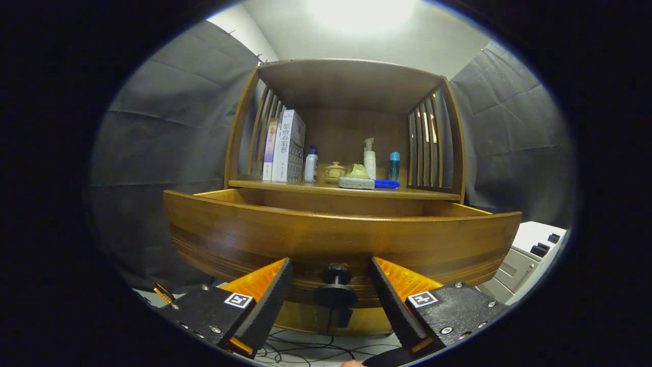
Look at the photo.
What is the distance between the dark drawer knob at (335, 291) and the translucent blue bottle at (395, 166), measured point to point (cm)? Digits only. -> 53.1
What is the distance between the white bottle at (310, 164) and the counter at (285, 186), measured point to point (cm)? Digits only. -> 22.0
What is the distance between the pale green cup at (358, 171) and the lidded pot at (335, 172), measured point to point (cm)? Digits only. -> 20.4
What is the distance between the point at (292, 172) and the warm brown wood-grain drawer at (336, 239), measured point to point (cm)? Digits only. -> 39.8
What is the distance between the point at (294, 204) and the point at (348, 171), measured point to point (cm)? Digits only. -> 30.2
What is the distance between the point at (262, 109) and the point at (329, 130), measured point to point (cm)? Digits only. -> 30.9
